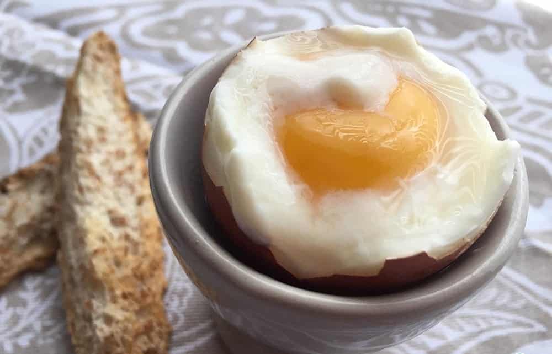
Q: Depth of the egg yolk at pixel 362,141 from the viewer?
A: The camera is 12.8 centimeters from the egg yolk at pixel 362,141.
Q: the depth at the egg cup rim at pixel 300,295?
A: The egg cup rim at pixel 300,295 sits about 12.2 centimeters away.
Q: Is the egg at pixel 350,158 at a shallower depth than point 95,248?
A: Yep.
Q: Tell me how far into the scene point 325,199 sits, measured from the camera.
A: Approximately 12.7 centimeters.
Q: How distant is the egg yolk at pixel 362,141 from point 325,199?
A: About 0.9 centimeters apart.
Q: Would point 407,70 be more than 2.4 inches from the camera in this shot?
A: Yep.
